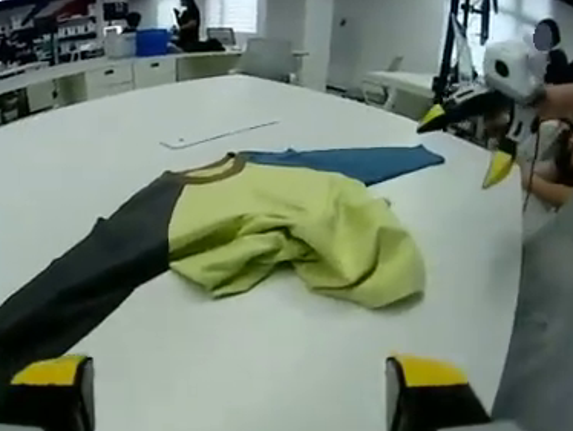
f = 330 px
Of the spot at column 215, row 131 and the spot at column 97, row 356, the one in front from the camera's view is the spot at column 97, row 356.
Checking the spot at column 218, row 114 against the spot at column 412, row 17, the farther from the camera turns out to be the spot at column 412, row 17.
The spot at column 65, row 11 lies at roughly 4302mm from the camera.
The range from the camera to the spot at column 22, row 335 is 181mm.
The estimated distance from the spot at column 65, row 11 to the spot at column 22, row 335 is 7117mm.
